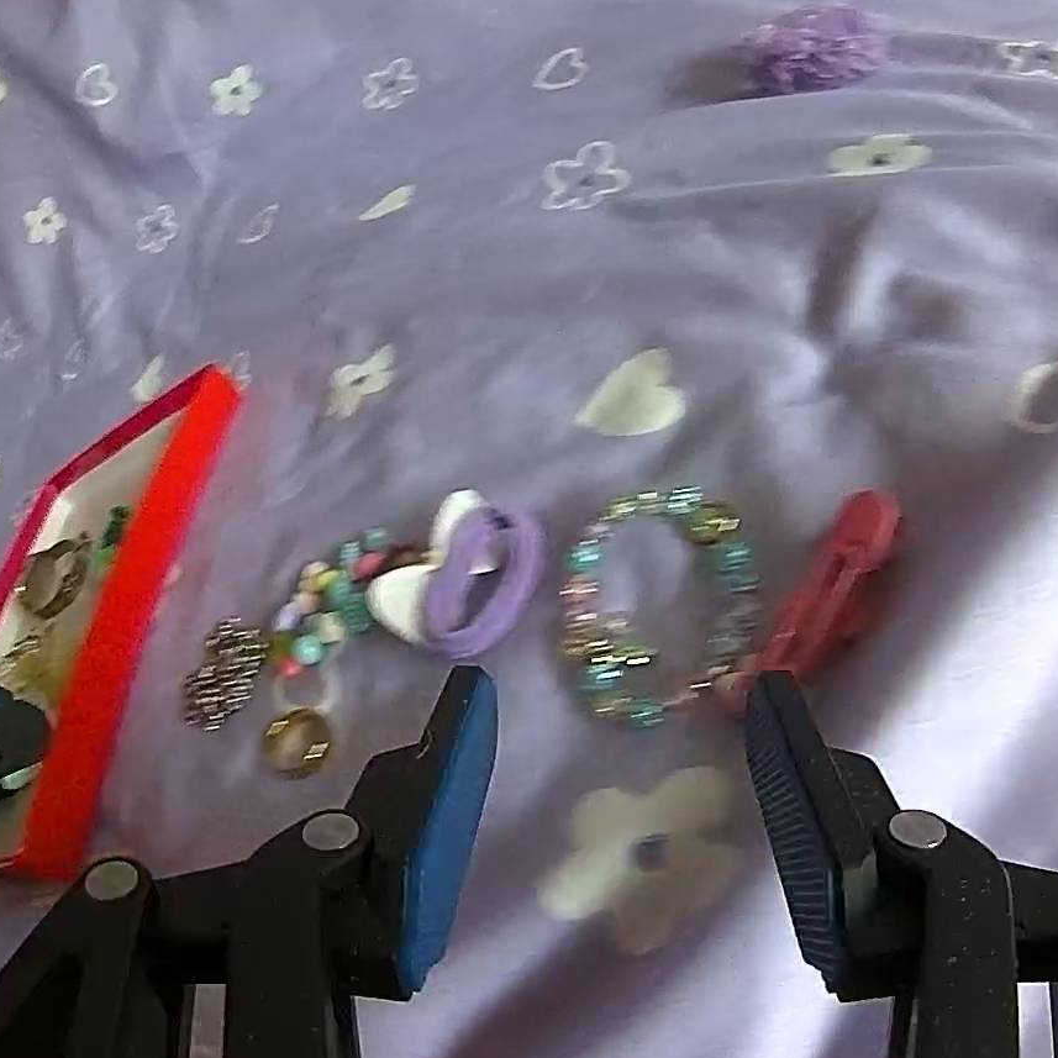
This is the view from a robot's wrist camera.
In normalised coordinates running from -1 at the right edge to +1 at the left edge, is the red clip's horizontal coordinate positive or negative?
Answer: Negative.
Which half of the frame is the worse place to drop a tool that must not touch the red clip, left or right?
Answer: Right.
